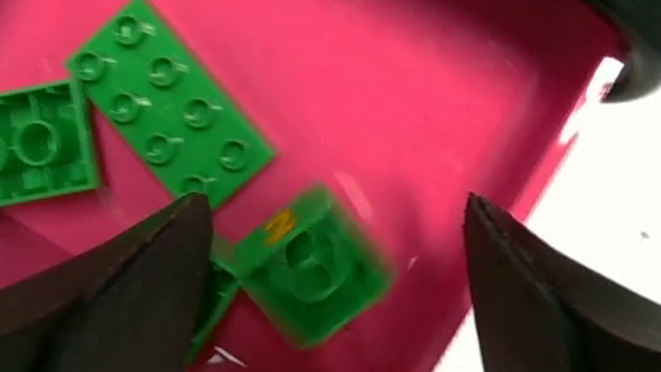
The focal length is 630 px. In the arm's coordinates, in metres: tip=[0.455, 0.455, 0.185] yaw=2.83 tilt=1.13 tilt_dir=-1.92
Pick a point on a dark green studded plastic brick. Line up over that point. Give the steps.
Dark green studded plastic brick: pixel (307, 266)
Where the gripper would land: (331, 226)
Offset right in the image: about -0.007 m
Offset up in the image: about -0.012 m
Image right, in the arm's axes = (cos(yaw), sin(yaw)) = (cos(2.83), sin(2.83)) = (-0.952, 0.307)
Image up, in the arm's axes = (-sin(yaw), cos(yaw)) = (-0.307, -0.952)
Move = offset right * image right + offset up * image up = -0.007 * (-0.952, 0.307) + (-0.012) * (-0.307, -0.952) = (0.010, 0.009) m
New position = tip + move = (0.455, 0.455) + (0.010, 0.009) = (0.465, 0.464) m
Length of the move = sqrt(0.010^2 + 0.009^2) = 0.013 m
Lined up to begin with (within 0.02 m)? 0.013 < 0.02, so yes
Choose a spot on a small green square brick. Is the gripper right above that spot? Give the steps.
Small green square brick: pixel (7, 148)
Where the gripper would land: (331, 226)
Offset right in the image: about -0.094 m
Offset up in the image: about 0.020 m
Image right, in the arm's axes = (cos(yaw), sin(yaw)) = (cos(2.83), sin(2.83)) = (-0.952, 0.307)
Image up, in the arm's axes = (-sin(yaw), cos(yaw)) = (-0.307, -0.952)
Move = offset right * image right + offset up * image up = -0.094 * (-0.952, 0.307) + 0.020 * (-0.307, -0.952) = (0.083, -0.048) m
New position = tip + move = (0.455, 0.455) + (0.083, -0.048) = (0.538, 0.407) m
Length of the move = sqrt(0.083^2 + (-0.048)^2) = 0.096 m
Lined up (within 0.02 m)? 0.096 >= 0.02, so no
